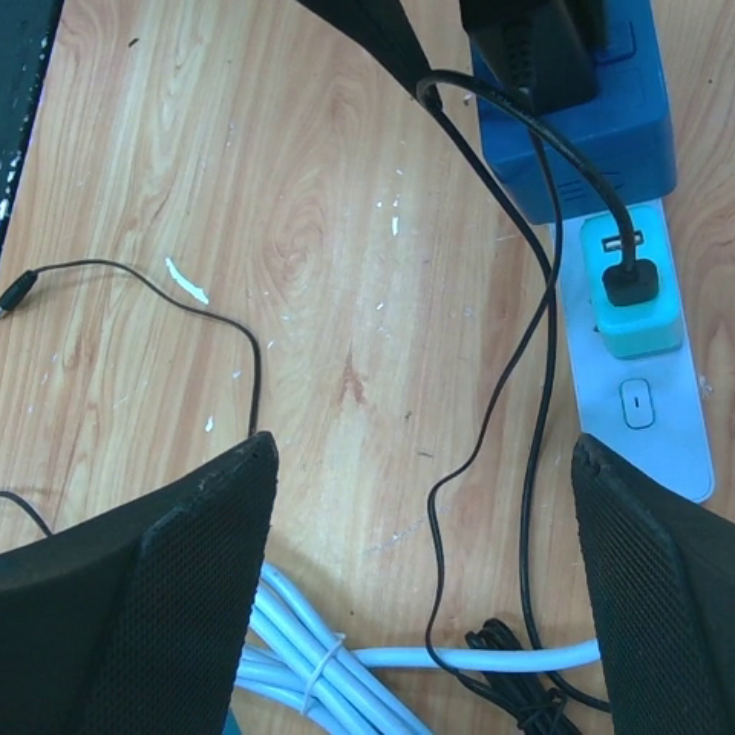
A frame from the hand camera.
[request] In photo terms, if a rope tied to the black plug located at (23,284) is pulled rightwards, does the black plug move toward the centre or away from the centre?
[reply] Toward the centre
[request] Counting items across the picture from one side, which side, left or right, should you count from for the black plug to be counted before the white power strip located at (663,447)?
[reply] Left
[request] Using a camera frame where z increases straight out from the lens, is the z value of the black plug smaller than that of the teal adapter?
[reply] No
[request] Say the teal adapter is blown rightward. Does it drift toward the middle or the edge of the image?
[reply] The edge
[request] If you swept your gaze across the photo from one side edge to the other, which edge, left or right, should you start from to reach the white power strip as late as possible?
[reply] Left
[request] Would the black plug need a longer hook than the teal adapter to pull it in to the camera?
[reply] Yes
